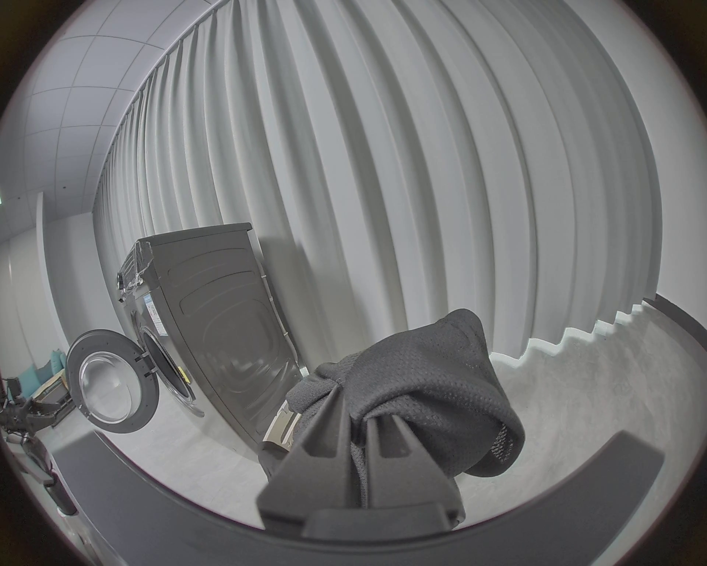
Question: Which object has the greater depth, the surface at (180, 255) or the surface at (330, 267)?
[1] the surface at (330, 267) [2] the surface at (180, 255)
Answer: 1

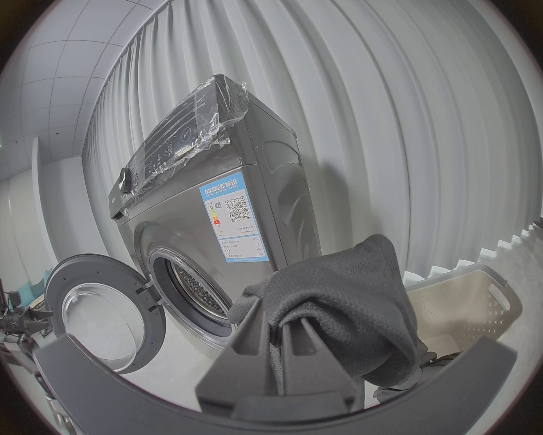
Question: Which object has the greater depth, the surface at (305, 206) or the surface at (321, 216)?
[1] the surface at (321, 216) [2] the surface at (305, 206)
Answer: 1

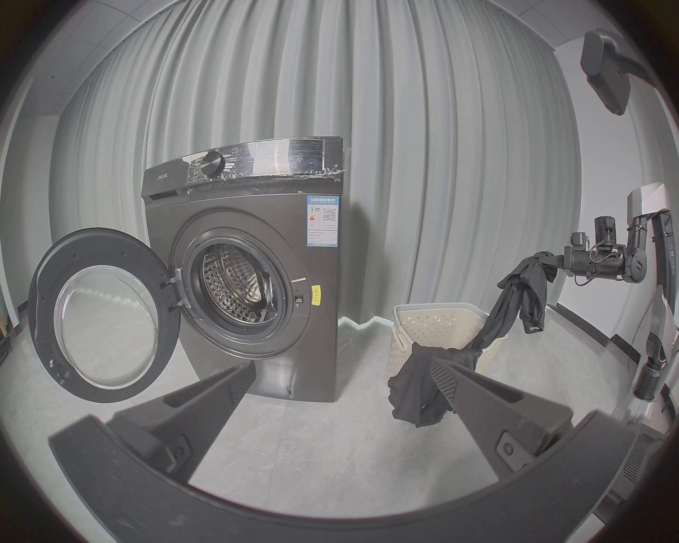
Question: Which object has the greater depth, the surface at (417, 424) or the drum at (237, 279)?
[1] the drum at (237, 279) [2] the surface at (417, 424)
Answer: 1

